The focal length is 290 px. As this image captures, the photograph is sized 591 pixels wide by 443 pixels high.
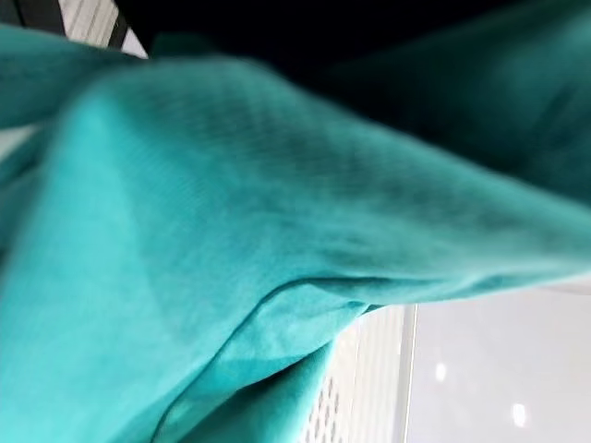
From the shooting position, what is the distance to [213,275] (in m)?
0.06

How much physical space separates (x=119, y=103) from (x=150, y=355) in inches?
1.95

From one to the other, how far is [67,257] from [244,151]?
0.115 feet

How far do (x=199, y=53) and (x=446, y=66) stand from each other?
0.172ft

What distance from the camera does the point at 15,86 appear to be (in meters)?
0.06

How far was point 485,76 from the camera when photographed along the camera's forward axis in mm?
51

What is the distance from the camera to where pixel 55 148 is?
45 millimetres

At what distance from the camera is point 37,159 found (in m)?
0.05

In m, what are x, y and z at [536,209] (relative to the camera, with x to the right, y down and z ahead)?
(0.041, -0.005, 0.050)

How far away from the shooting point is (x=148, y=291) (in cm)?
5.8

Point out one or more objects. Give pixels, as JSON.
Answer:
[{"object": "teal cloth", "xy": [231, 231]}]

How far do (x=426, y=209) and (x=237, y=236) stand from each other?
0.120 feet

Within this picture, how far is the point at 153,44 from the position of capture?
6.5 centimetres

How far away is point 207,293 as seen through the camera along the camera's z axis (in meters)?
0.06

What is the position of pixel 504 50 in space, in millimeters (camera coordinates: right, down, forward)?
(35, -33, 50)
